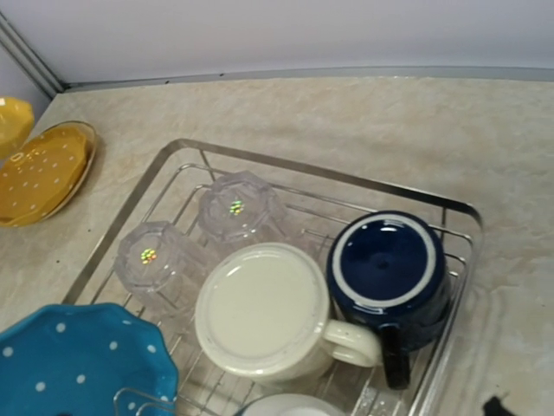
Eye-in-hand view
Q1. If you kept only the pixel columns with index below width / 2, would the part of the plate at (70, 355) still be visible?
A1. yes

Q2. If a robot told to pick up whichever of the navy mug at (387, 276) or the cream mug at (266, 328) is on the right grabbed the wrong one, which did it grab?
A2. the cream mug

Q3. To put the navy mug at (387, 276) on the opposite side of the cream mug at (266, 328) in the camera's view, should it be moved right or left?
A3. left

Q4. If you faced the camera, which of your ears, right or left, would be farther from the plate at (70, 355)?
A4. left

